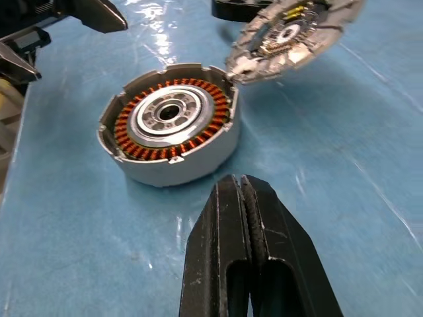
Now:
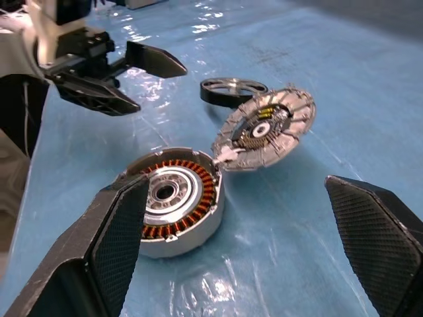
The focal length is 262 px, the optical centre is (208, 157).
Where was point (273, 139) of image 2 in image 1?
[304, 38]
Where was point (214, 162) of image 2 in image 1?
[228, 75]
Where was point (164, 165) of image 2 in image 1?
[168, 85]
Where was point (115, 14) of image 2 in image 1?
out of view
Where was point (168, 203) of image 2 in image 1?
[173, 123]
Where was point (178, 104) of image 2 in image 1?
[185, 28]
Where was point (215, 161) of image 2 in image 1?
[229, 74]
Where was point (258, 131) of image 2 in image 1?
[284, 36]
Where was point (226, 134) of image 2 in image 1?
[243, 45]
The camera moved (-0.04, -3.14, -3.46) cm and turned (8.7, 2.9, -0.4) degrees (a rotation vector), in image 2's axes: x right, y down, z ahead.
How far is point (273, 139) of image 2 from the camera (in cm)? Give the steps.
Same point in image 1: (304, 38)
Lens distortion: small
With the camera's turn undone = (304, 38) rotated by (-8.7, -2.9, 0.4) degrees = (285, 85)
Disparity in y = 85 - 139 = -54 px
Pixels from centre = 85 - 157 = -72 px
Depth = (focal length · move down - pixels from centre · move ahead) / disparity = (262 · (-3.14) - (-72) · (-3.46)) / (-54) = (-822.68 - 249.12) / (-54) = -1071.8 / (-54) = 19.8 cm
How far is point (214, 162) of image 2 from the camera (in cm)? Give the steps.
Same point in image 1: (228, 75)
Lens distortion: small
With the camera's turn undone = (228, 75) rotated by (-8.7, -2.9, 0.4) degrees = (215, 117)
Disparity in y = 117 - 162 = -45 px
Pixels from centre = 117 - 157 = -40 px
Depth = (focal length · move down - pixels from centre · move ahead) / disparity = (262 · (-3.14) - (-40) · (-3.46)) / (-45) = (-822.68 - 138.4) / (-45) = -961.08 / (-45) = 21.4 cm
